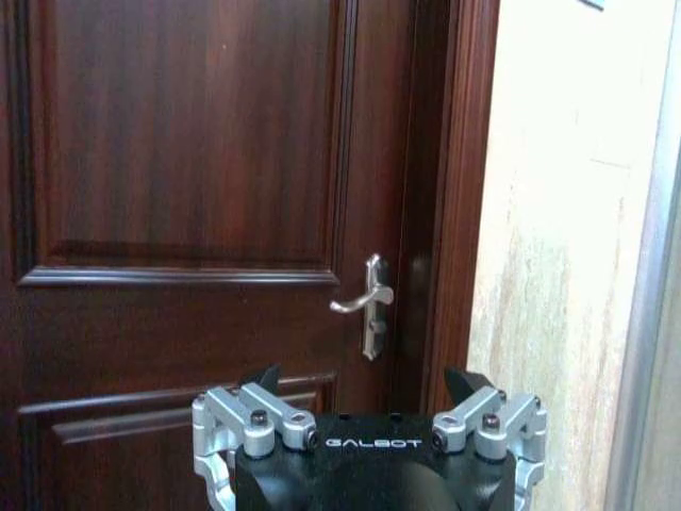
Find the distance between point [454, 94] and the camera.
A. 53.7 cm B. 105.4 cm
A.

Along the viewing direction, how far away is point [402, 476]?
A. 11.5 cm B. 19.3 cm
A.

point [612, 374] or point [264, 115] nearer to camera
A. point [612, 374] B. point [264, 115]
B.

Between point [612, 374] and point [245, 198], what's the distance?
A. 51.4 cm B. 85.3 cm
B.

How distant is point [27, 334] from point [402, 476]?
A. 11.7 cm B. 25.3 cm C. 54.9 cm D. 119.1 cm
C.

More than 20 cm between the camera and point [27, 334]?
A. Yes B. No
A.

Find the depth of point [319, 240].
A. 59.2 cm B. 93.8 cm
A.

